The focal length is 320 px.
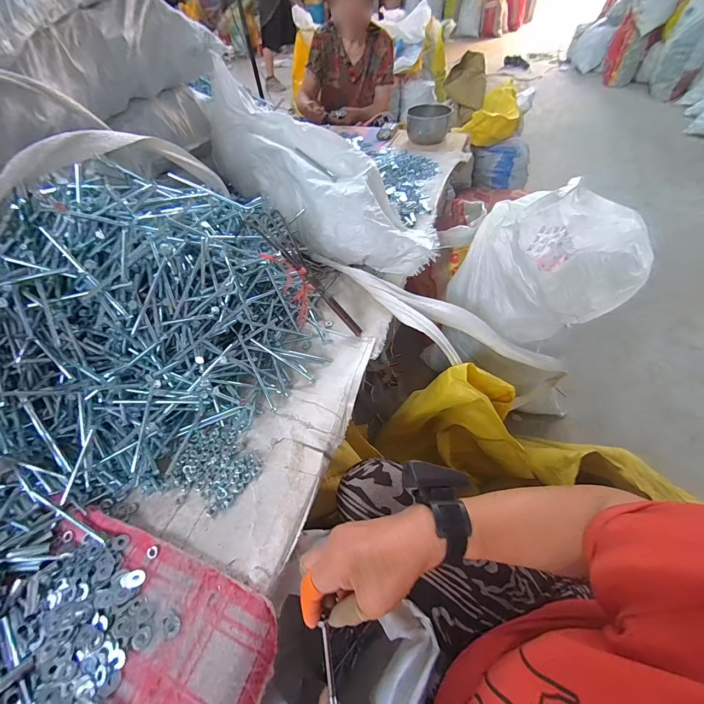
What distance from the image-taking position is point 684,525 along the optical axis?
0.778 feet

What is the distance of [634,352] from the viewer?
3.622 ft

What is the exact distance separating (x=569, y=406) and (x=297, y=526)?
3.141 feet

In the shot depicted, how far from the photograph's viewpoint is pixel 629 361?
1.054m

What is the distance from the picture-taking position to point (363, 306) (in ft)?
2.215

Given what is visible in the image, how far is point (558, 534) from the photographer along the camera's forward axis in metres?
0.321

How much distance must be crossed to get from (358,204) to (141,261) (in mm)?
404

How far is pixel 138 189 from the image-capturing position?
500 mm

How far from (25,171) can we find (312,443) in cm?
53.2

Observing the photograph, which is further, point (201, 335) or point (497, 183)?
point (497, 183)

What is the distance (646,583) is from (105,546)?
1.828ft

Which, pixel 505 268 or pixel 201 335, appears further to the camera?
pixel 505 268

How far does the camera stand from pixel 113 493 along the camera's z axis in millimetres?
454

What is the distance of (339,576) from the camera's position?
29.0cm

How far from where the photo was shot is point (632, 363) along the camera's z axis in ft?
3.532

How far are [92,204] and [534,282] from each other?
832 mm

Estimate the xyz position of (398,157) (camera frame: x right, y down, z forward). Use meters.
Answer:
(0.144, -0.607, 1.012)

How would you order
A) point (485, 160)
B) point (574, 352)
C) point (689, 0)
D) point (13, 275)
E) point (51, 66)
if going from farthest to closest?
point (689, 0) > point (485, 160) > point (574, 352) > point (51, 66) > point (13, 275)

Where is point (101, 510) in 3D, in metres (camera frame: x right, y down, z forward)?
(-0.342, 0.216, 0.444)

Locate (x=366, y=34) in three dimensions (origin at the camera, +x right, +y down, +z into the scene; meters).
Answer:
(0.055, -1.213, 1.242)

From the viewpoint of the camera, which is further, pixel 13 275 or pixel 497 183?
pixel 497 183

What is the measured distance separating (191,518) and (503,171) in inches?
63.74

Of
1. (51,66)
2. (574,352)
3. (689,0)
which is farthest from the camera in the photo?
(689,0)
